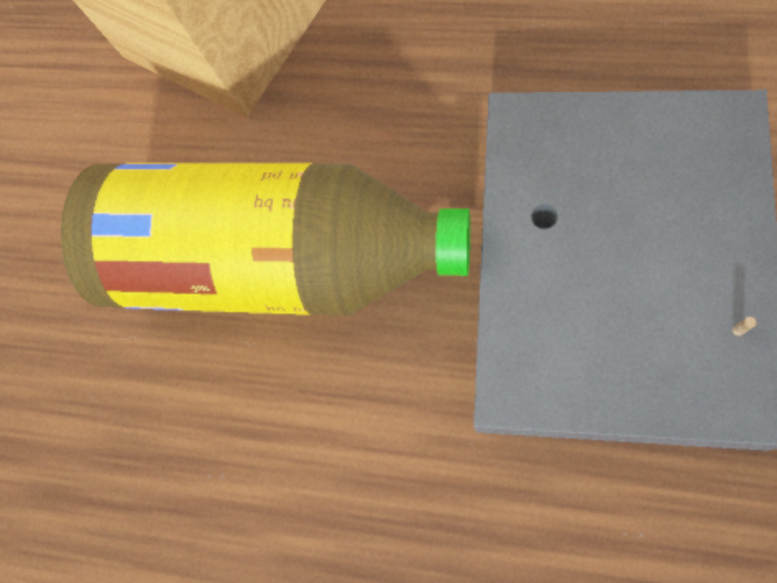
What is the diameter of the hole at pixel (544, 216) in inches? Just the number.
0.5
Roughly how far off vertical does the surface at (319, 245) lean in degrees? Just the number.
66
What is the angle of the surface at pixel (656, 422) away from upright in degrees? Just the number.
90
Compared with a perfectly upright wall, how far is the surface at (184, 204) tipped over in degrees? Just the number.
85
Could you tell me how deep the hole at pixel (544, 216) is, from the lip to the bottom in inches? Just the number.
0.8
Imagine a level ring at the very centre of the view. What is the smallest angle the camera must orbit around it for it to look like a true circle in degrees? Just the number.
18
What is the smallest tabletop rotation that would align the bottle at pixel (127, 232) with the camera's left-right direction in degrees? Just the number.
4
